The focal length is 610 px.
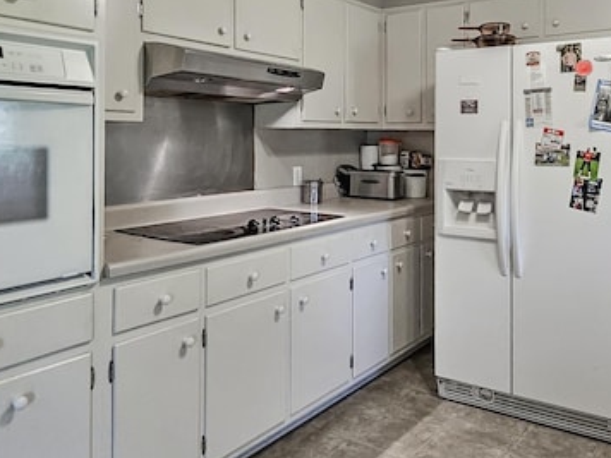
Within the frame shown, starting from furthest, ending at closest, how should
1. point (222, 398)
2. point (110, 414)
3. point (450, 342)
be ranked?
point (450, 342) > point (222, 398) > point (110, 414)

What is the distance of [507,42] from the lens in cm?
288

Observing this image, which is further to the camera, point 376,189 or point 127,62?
point 376,189

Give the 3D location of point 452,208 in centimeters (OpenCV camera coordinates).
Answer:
(76, -11, 307)

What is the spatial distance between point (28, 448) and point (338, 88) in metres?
2.49

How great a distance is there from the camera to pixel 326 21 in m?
3.45

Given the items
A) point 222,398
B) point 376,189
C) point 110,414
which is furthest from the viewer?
point 376,189

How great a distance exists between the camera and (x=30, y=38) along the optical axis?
176 cm

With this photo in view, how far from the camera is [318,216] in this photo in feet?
10.0

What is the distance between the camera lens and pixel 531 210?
277 centimetres

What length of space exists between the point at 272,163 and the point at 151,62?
1.21 m

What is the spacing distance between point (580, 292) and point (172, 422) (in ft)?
5.94

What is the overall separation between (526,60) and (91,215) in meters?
1.98

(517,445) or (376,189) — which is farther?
(376,189)

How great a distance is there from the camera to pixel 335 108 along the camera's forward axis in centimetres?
361

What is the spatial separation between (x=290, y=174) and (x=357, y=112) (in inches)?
23.2

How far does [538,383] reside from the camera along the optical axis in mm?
2882

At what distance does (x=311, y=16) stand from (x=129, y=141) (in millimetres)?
1254

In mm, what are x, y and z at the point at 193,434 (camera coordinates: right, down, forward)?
(-399, 739, 2335)

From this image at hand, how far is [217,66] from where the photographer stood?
2556 millimetres

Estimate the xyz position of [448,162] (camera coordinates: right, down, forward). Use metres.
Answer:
(0.73, -0.34, 3.01)

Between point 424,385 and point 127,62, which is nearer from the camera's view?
point 127,62

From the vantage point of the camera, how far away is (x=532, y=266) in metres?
2.81
